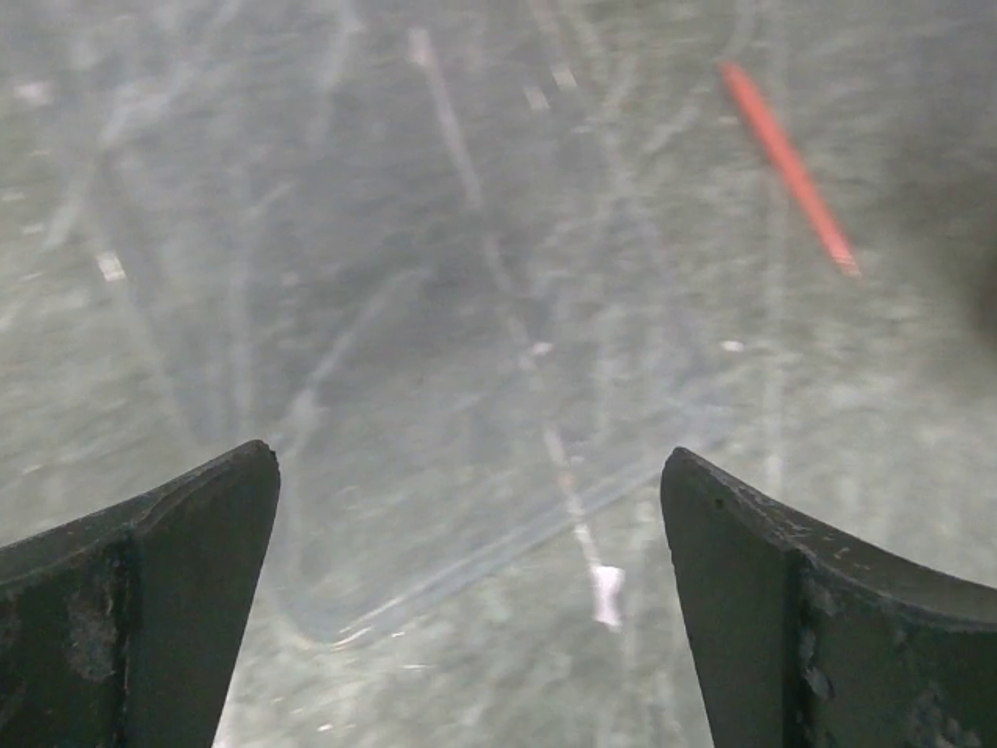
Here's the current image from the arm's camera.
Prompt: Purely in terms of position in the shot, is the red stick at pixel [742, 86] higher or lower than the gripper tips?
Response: higher

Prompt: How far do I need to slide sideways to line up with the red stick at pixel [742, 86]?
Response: right 145 millimeters

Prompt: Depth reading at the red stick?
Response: about 383 millimeters

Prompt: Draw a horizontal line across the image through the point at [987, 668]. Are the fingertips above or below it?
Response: above

